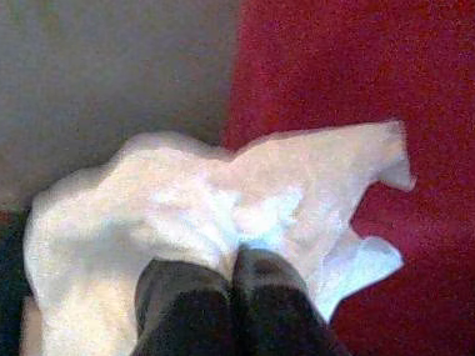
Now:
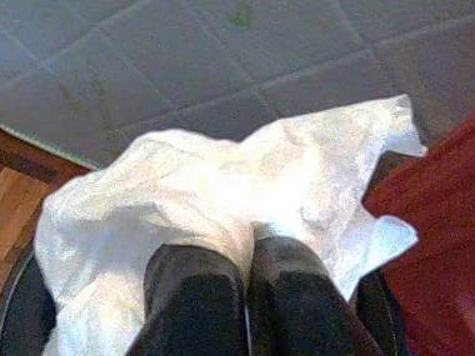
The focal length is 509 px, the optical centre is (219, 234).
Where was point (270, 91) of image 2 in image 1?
[115, 86]
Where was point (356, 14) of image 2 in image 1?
[141, 2]
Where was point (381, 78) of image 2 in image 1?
[194, 44]
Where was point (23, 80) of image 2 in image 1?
out of view
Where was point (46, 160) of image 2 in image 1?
out of view
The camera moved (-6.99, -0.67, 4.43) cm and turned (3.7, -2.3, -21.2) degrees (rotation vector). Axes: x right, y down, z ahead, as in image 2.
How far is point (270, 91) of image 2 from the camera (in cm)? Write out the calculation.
In image 1: (115, 86)
Lens distortion: small
With the camera's turn undone = (115, 86) rotated by (-3.7, 2.3, 21.2) degrees = (190, 98)
Parallax in x = 190 - 270 = -80 px
Pixels from centre = 190 - 219 = -29 px
Depth = (focal length × move right - pixels from centre × move ahead) / parallax = (509 × (-6.99) - (-29) × 4.43) / (-80) = (-3557.91 - (-128.47)) / (-80) = -3429.44 / (-80) = 42.9 cm
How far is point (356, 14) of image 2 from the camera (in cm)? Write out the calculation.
In image 1: (141, 2)
Lens distortion: small
With the camera's turn undone = (141, 2) rotated by (-3.7, 2.3, 21.2) degrees = (244, 32)
Parallax in x = 244 - 356 = -112 px
Pixels from centre = 244 - 219 = 25 px
Depth = (focal length × move right - pixels from centre × move ahead) / parallax = (509 × (-6.99) - 25 × 4.43) / (-112) = (-3557.91 - 110.75) / (-112) = -3668.66 / (-112) = 32.8 cm
